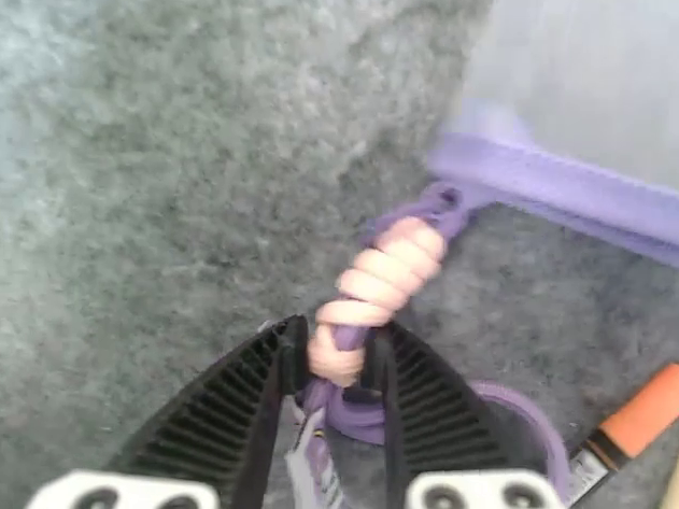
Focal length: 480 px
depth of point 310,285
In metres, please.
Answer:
Around 0.129 metres.
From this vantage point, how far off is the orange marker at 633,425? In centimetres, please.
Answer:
I'd estimate 11.9 centimetres.
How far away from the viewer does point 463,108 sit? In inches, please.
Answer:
I'd estimate 4.9 inches.
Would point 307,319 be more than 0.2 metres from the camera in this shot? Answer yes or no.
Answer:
no
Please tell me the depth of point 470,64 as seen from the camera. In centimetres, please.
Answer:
Maybe 12.4 centimetres.
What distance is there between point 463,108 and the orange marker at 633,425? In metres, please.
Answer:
Roughly 0.090 metres in a straight line.
